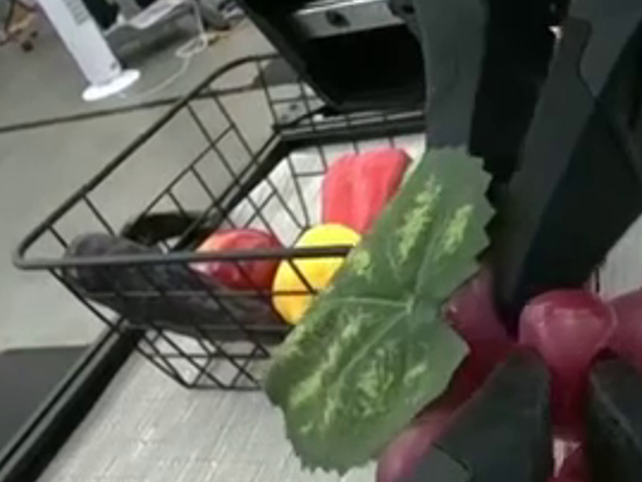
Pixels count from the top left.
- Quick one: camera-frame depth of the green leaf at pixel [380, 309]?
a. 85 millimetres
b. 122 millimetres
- b
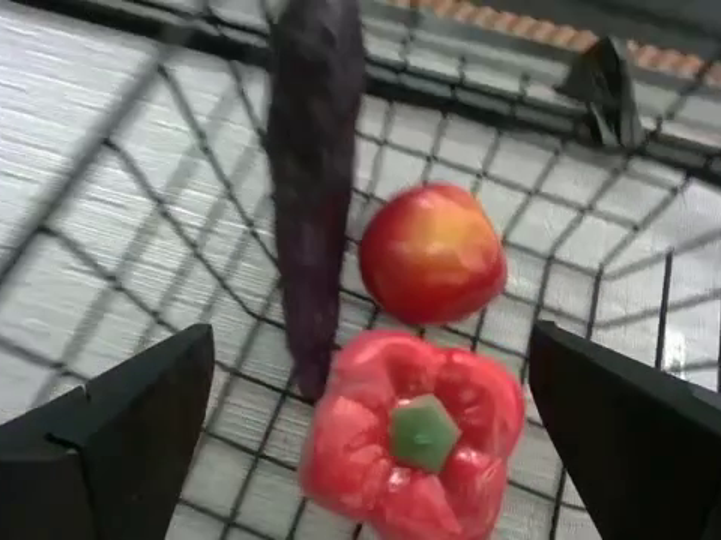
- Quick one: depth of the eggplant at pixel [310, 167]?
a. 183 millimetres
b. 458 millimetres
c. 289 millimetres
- a
